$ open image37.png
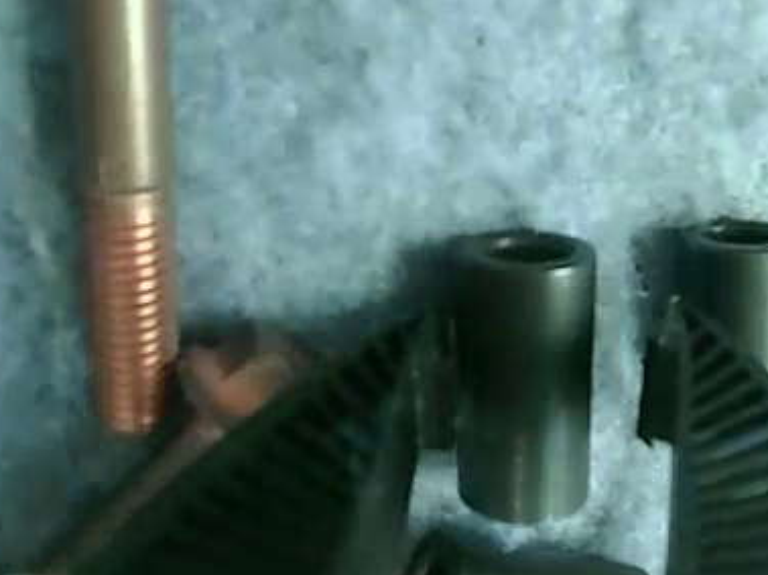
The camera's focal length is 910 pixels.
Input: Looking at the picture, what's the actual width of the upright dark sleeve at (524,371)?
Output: 0.7 in
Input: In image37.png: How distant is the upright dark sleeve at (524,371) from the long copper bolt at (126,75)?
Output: 2.2 in
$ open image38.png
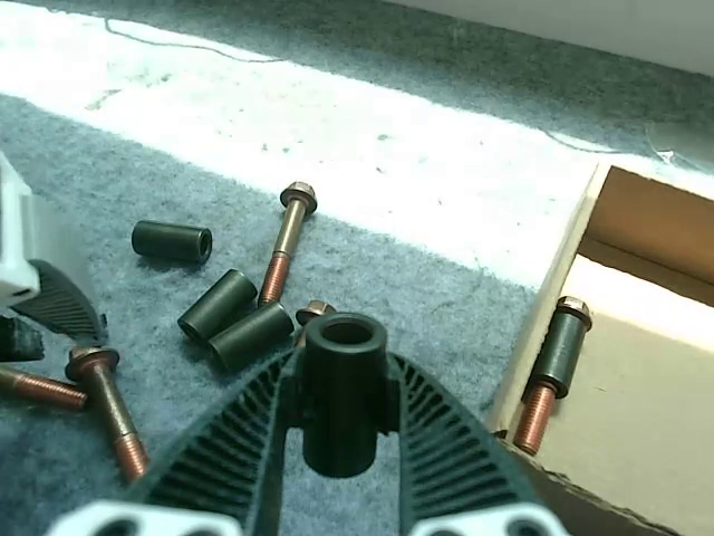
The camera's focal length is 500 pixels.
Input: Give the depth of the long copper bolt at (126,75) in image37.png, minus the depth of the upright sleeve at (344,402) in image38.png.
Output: -0.8 in
